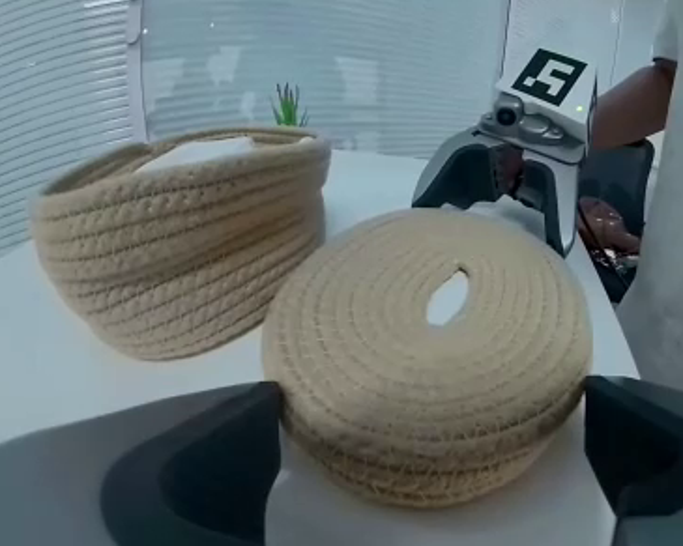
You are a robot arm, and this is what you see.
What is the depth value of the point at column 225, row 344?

Roughly 14.6 cm.

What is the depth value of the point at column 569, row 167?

Roughly 16.8 cm.

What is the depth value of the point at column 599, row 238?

Roughly 77.5 cm.

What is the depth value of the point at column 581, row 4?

Roughly 64.5 cm.

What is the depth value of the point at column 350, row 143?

Roughly 74.9 cm.

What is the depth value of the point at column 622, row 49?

Roughly 83.8 cm.

